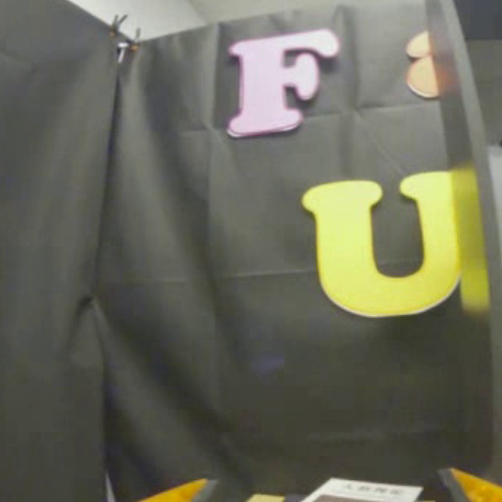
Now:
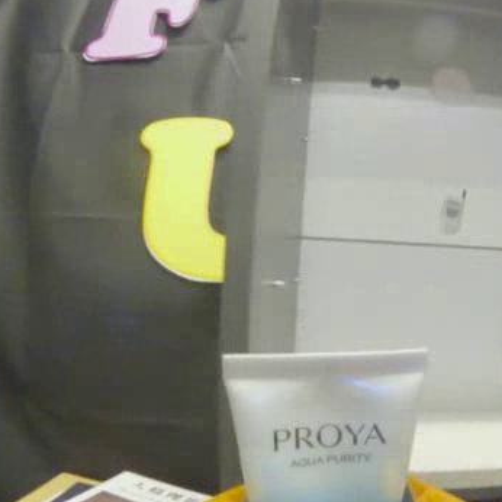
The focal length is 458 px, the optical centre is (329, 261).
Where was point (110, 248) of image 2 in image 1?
[294, 299]
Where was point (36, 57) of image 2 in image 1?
[183, 134]
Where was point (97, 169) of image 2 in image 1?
[268, 231]
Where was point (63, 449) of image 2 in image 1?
[258, 472]
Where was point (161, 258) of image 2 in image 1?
[342, 303]
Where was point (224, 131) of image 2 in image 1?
[374, 191]
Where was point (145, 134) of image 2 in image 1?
[306, 198]
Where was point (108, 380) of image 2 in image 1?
[305, 406]
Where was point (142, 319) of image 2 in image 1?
[334, 352]
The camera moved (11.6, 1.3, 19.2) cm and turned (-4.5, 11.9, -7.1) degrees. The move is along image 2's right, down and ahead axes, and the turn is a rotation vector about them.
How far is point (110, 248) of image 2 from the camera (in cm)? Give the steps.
In image 1: (294, 299)
Lens distortion: too large to triangulate
Depth by eye ≈ 75.1 cm
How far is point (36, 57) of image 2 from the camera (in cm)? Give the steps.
In image 1: (183, 134)
Lens distortion: too large to triangulate
Depth by eye ≈ 80.3 cm
